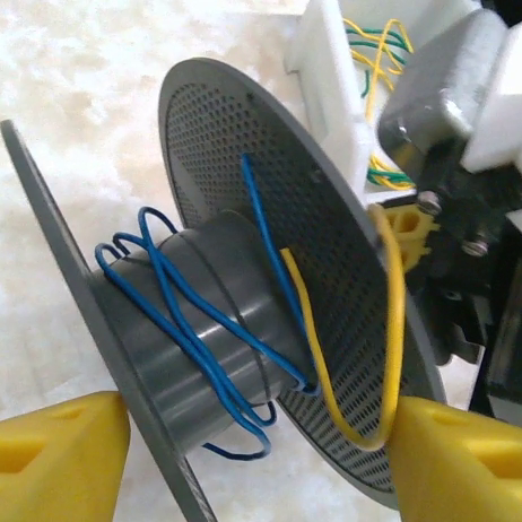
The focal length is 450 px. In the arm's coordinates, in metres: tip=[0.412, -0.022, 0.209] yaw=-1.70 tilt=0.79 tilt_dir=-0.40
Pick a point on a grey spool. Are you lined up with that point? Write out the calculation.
Grey spool: pixel (205, 320)
Going straight down, the gripper lands at: (223, 409)
Offset right in the image ≈ -0.007 m
Offset up in the image ≈ 0.025 m
Image right, in the arm's axes = (cos(yaw), sin(yaw)) = (cos(-1.70), sin(-1.70)) = (-0.129, -0.992)
Image up, in the arm's axes = (-sin(yaw), cos(yaw)) = (0.992, -0.129)
Move = offset right * image right + offset up * image up = -0.007 * (-0.129, -0.992) + 0.025 * (0.992, -0.129) = (0.026, 0.004) m
Goal = tip + move = (0.412, -0.022) + (0.026, 0.004) = (0.438, -0.018) m
Distance to move = sqrt(0.026^2 + 0.004^2) = 0.026 m
Lined up (within 0.02 m)? 0.026 >= 0.02, so no
